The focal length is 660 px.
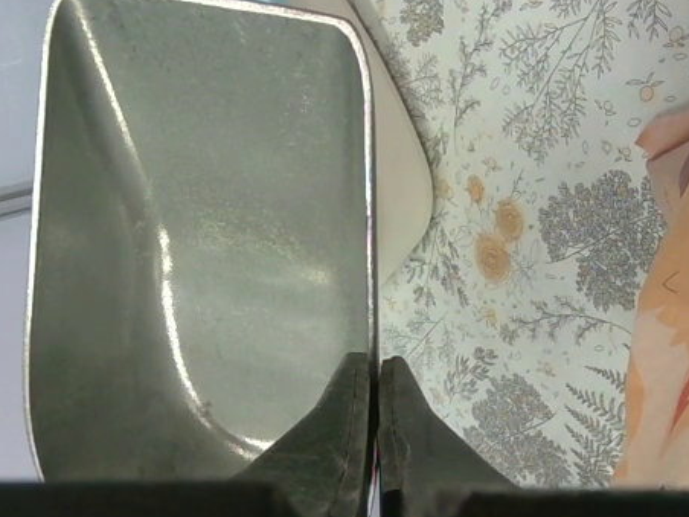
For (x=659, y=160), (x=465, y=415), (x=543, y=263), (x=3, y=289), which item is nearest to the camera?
(x=659, y=160)

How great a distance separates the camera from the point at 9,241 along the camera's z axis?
2.718 feet

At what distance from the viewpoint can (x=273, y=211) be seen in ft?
0.513

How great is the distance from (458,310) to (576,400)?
13.5 centimetres

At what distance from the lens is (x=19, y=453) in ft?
2.392

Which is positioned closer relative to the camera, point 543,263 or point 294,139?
point 294,139

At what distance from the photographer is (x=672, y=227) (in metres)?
0.264

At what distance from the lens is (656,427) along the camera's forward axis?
0.235 meters

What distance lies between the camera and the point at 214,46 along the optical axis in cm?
13.3

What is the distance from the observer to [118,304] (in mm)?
159

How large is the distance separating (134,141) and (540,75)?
0.327 meters

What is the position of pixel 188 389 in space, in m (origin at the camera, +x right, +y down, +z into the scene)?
(-0.041, 0.034, 0.173)

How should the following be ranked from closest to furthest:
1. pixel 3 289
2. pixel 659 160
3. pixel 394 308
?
pixel 659 160, pixel 394 308, pixel 3 289

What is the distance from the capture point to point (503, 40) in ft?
1.412

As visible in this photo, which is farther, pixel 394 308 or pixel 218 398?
pixel 394 308

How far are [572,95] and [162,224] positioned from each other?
30.9 cm

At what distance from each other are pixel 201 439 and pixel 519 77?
340 mm

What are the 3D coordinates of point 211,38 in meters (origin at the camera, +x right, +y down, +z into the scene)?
(-0.026, -0.042, 0.132)

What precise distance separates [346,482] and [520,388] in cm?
47.4

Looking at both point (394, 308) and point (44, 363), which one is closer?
point (44, 363)

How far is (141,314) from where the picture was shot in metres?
0.166

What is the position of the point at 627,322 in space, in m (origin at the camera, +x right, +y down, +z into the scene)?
(0.181, 0.041, 0.410)

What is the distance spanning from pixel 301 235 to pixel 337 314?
21 mm
